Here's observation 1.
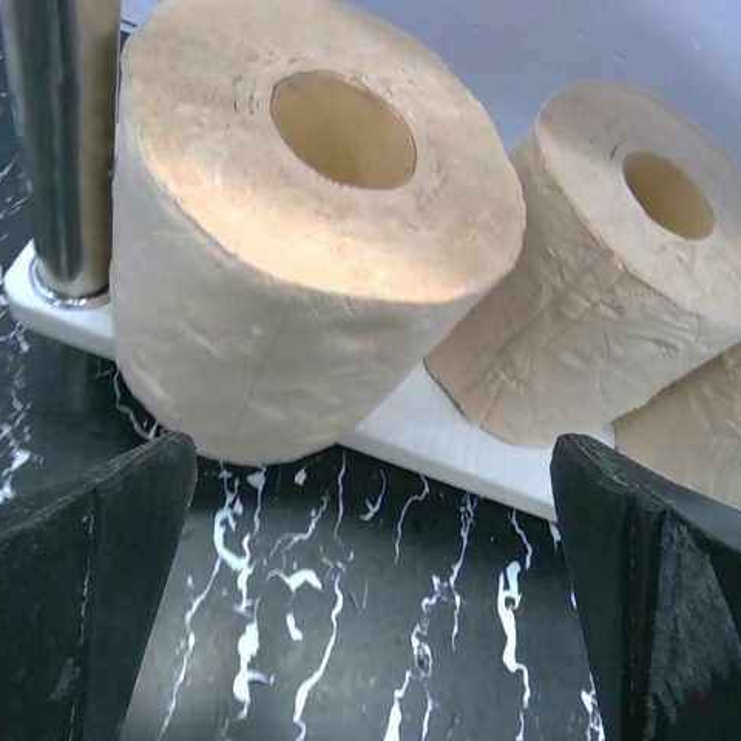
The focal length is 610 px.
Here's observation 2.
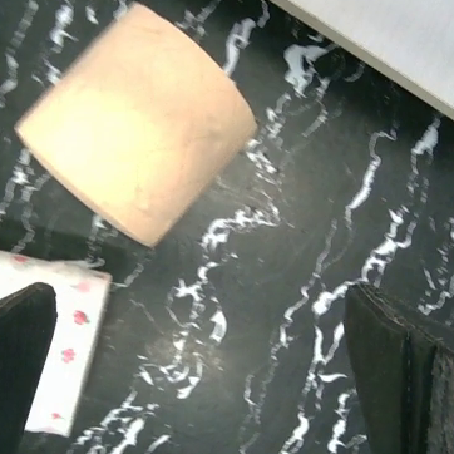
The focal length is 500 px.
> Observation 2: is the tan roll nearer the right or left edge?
left
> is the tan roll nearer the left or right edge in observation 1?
right
